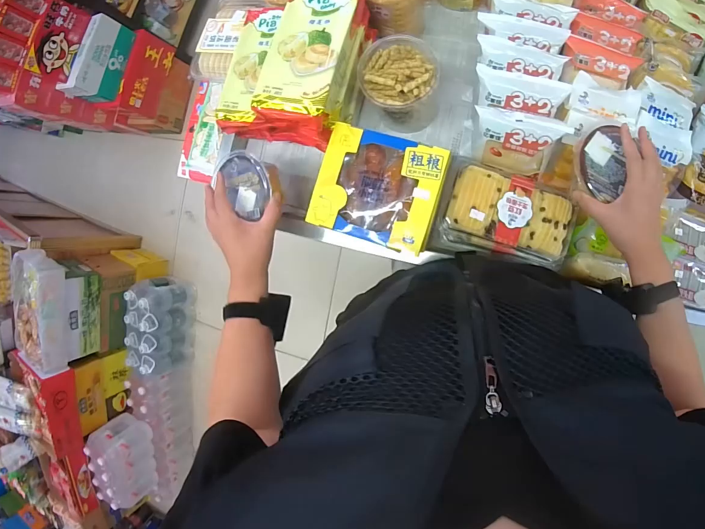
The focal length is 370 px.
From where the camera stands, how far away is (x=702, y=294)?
1.436ft

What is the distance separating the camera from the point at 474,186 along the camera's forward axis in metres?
0.503

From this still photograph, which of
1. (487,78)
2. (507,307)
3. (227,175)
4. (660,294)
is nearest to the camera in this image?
(507,307)

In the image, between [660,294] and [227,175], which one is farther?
[227,175]

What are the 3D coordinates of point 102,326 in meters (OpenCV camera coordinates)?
(-0.958, 0.256, 1.173)

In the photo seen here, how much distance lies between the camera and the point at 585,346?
0.684 ft

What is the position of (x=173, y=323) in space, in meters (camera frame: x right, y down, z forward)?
(-0.732, 0.250, 1.381)

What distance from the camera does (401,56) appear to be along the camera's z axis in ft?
1.531

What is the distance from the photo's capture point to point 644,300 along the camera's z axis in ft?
1.102

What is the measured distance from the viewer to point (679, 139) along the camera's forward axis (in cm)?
40.6

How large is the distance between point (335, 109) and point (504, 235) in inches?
11.86

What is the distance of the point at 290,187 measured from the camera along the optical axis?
654mm

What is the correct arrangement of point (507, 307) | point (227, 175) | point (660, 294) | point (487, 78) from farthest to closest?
point (227, 175) > point (487, 78) > point (660, 294) > point (507, 307)

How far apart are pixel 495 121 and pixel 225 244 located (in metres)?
0.399

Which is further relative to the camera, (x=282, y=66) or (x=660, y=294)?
(x=282, y=66)

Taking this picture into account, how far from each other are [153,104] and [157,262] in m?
0.673

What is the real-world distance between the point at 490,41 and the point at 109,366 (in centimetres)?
161.3

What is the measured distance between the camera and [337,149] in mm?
486

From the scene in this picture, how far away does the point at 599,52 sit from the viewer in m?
0.393

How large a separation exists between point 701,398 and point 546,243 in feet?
1.043

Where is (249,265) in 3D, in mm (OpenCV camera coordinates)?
(-136, 3, 478)

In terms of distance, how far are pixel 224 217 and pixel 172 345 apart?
113.0 cm

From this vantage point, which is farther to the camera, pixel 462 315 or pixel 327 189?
pixel 327 189
